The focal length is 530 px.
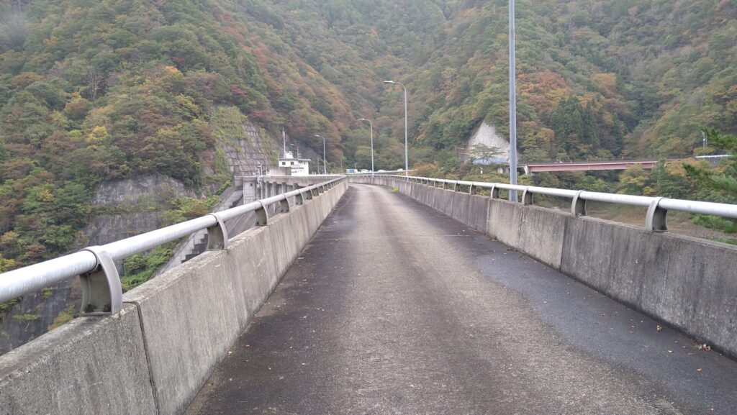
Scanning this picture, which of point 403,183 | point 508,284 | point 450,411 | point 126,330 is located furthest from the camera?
point 403,183

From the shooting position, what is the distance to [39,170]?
63.3 metres

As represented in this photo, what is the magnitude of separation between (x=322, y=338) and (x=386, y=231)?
9.57m

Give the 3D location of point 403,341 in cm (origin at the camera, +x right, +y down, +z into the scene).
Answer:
(34, 133, 522)

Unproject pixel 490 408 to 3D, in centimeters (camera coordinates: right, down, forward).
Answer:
(85, 140, 368)

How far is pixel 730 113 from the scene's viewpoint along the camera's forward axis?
53.3 m

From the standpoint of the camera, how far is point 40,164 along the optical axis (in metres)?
66.6

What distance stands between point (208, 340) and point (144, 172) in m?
74.4

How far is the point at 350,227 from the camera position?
16.1 m

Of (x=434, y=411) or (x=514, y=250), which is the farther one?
(x=514, y=250)

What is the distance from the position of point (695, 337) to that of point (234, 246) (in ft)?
15.2

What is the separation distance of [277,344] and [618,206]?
9.73 metres

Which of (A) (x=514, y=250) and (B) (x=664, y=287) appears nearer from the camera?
(B) (x=664, y=287)

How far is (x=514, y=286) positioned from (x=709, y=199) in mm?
21490

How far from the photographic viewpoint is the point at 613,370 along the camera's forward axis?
4.36m

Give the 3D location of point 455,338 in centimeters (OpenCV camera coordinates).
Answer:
(87, 131, 530)

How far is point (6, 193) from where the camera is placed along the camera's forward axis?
2202 inches

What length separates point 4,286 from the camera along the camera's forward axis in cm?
209

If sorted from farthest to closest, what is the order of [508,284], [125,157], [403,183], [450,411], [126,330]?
[125,157]
[403,183]
[508,284]
[450,411]
[126,330]

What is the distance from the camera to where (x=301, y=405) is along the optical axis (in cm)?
384

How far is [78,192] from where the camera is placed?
204ft

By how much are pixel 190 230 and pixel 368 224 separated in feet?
41.4
